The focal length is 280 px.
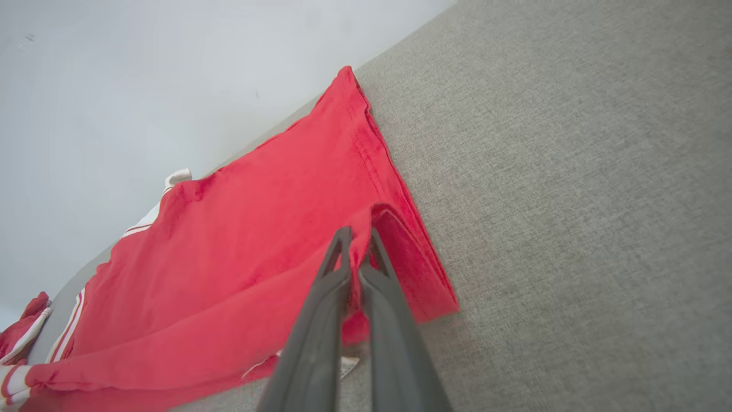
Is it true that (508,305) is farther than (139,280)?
No

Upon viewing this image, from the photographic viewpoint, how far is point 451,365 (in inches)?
4.65

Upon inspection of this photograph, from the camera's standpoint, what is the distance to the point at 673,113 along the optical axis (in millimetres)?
125

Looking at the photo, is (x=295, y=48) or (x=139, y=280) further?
(x=295, y=48)

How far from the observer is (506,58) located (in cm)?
19.7

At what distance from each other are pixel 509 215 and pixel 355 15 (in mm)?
427

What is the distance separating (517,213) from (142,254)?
379 millimetres

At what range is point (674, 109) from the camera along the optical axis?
0.411ft

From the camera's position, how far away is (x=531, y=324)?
0.368 feet

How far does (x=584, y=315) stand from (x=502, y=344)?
3.3 centimetres

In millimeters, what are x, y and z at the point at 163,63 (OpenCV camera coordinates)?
(-319, -258, 419)

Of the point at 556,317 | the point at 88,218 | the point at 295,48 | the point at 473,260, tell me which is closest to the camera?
the point at 556,317

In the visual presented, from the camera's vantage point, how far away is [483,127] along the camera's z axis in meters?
0.172

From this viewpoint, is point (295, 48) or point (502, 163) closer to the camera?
point (502, 163)

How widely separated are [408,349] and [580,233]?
0.343 feet

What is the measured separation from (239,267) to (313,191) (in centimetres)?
8.0

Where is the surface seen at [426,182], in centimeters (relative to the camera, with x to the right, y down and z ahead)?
(3.6, -2.8, 17.0)

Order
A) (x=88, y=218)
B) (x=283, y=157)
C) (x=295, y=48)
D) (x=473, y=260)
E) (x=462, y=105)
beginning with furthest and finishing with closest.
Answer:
1. (x=88, y=218)
2. (x=295, y=48)
3. (x=283, y=157)
4. (x=462, y=105)
5. (x=473, y=260)

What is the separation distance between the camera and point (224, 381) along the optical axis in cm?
16.9

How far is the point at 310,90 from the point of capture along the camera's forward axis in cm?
48.4

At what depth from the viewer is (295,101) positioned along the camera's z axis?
1.627ft

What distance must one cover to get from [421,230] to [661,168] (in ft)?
0.357

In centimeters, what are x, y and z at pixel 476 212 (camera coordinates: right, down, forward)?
(5.6, -0.9, 14.6)
